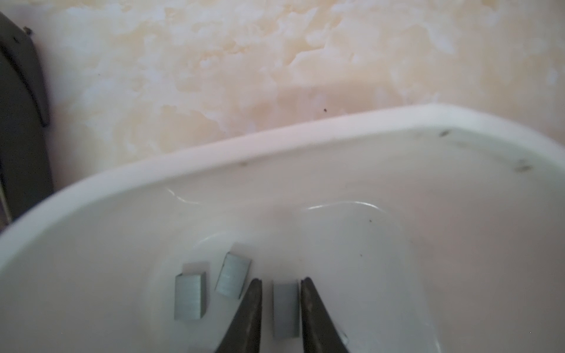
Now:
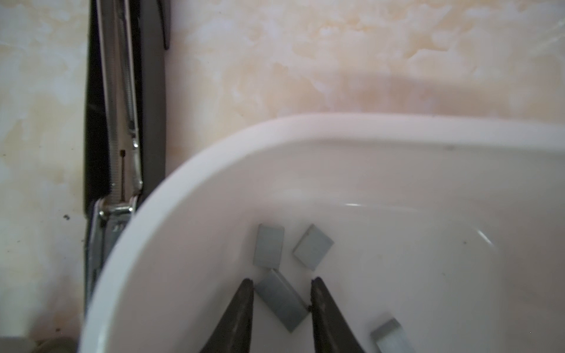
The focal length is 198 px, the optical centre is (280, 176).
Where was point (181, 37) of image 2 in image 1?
[64, 109]
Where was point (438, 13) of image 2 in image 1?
[306, 17]
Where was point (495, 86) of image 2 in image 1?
[375, 66]
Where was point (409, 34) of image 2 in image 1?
[284, 42]
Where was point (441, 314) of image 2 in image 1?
[378, 300]
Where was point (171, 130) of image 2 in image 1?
hidden
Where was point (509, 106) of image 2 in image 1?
[392, 80]
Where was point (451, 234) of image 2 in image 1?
[367, 217]
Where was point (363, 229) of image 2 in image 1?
[282, 240]
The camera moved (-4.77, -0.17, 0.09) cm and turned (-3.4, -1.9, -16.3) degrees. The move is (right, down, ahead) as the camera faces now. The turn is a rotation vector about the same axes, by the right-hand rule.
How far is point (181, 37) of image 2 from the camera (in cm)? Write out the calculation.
In image 1: (64, 109)
Lens distortion: small, but non-square pixels can throw off triangulation
Depth ~ 11.3 cm
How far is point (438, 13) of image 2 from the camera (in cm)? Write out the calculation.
In image 1: (306, 17)
Lens distortion: small, but non-square pixels can throw off triangulation
Depth ~ 12.1 cm
